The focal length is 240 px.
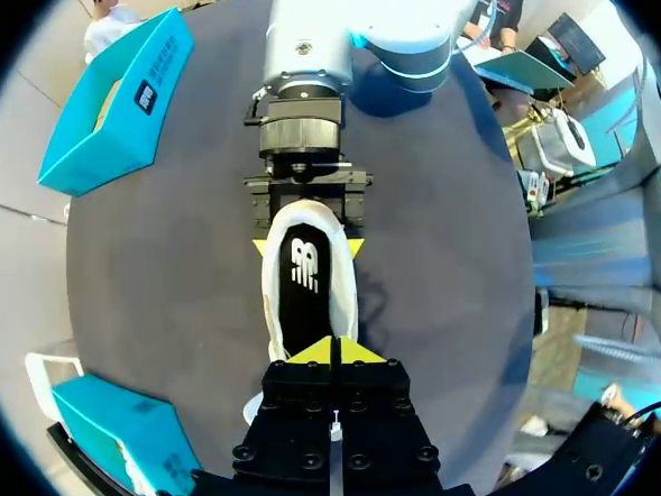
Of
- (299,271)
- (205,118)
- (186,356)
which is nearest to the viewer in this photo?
(299,271)

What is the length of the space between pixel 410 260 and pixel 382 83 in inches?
11.95

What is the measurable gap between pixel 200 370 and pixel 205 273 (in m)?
0.149

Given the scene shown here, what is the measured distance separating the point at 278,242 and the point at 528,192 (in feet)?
3.597

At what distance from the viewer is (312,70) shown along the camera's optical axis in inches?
7.01

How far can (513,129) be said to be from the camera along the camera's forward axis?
3.881ft

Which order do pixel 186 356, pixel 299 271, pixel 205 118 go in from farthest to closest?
pixel 205 118, pixel 186 356, pixel 299 271

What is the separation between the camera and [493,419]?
0.899 feet

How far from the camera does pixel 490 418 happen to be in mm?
274

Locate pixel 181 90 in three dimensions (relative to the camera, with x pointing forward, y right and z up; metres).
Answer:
(0.326, -0.303, 0.314)

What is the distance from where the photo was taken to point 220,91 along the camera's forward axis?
12.80 inches

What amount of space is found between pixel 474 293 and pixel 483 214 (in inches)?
4.81

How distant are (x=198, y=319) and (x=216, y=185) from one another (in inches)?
7.56

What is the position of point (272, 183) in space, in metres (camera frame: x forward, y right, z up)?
(0.241, -0.062, 0.068)

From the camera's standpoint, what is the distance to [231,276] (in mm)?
295

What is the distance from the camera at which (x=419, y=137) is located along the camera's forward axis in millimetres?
321

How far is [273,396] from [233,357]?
0.260 meters

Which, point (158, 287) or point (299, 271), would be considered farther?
point (158, 287)

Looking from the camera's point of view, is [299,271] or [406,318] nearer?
[299,271]

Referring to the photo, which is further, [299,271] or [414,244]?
[414,244]

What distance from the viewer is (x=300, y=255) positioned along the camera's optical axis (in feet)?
0.831

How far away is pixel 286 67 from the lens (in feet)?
0.582

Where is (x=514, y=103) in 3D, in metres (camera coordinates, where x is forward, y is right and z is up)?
(0.638, 0.781, 0.618)
